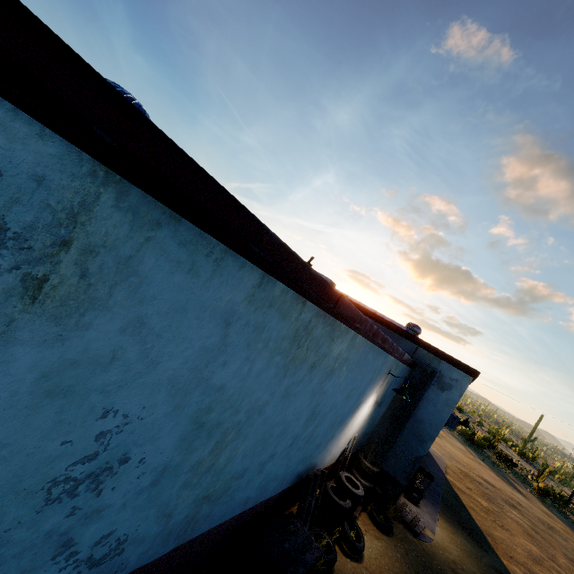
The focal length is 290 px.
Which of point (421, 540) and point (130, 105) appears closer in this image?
point (130, 105)

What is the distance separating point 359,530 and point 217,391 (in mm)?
6470

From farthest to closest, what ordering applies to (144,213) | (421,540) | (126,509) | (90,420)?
1. (421,540)
2. (126,509)
3. (90,420)
4. (144,213)

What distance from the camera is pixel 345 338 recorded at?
13.6ft

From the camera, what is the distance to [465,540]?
999 centimetres

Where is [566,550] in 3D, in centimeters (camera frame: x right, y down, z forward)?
(1650, 1555, 1695)

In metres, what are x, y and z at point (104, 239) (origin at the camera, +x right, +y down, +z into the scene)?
(-0.86, -0.22, 1.35)

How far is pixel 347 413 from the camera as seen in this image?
6.18 meters

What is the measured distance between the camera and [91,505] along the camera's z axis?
2039mm

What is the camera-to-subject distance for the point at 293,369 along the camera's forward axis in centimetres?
339

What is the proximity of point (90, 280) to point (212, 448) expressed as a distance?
7.32 feet

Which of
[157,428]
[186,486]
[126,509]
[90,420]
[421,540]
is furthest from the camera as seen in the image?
[421,540]

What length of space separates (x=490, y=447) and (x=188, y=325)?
181 ft

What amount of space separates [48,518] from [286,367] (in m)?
2.14

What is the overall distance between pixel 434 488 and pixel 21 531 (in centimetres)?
1600

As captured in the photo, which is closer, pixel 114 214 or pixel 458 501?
pixel 114 214

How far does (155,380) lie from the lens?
1955 mm

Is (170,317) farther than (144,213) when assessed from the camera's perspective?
Yes

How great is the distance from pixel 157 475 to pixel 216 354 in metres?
1.20

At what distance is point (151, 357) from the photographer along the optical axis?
184 cm

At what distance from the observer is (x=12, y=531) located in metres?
1.68

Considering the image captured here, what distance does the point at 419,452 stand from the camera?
29.6ft

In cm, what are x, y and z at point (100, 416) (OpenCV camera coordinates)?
(-115, 80, 177)
